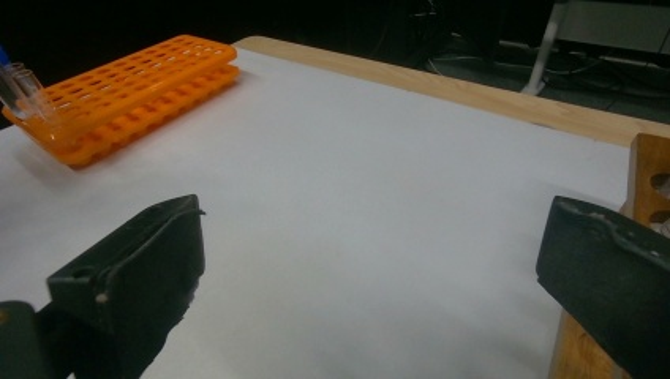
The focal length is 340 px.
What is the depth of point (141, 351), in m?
0.063
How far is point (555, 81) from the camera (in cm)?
162.1
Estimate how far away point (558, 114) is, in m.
0.397
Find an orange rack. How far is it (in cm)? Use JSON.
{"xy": [112, 105], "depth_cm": 36.2}
